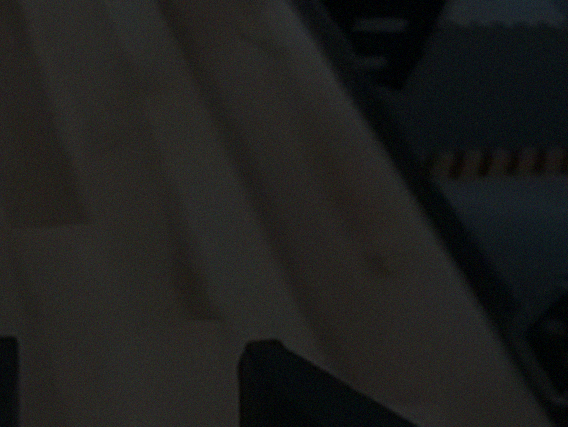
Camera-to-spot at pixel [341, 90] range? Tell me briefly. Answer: Close to 60.1 centimetres.
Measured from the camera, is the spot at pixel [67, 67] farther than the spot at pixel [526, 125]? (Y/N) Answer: N.
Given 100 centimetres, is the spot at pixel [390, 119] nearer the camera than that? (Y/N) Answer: Y.
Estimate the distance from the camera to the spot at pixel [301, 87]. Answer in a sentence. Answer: I'd say 59.1 centimetres.
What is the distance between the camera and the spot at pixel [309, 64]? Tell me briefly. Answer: 61.1 centimetres or so.
